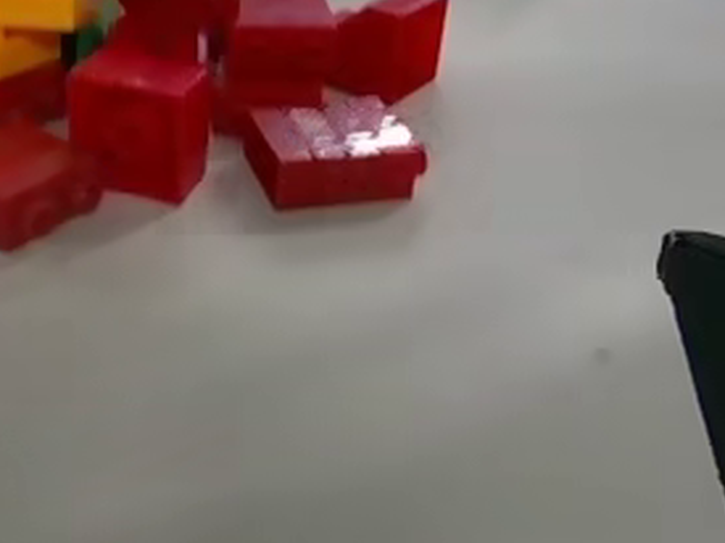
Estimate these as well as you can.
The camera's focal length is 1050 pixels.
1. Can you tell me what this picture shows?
It shows a group of mostly red toy bricks on a pale surface, with a dark gripper finger at the right edge.
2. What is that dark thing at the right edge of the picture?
Probably a gripper finger
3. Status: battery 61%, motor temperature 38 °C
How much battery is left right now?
The battery is at 61%.
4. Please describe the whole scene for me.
Several glossy red toy bricks are bunched together at the top left, with bits of yellow and green in the corner. The rest of the view is mostly a bare, pale grey-white surface. A black piece, likely part of the gripper, pokes in from the right.
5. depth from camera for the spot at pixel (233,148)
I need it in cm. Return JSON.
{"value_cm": 29.1}
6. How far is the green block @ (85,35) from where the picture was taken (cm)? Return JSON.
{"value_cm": 28.7}
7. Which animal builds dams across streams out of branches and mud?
The beaver
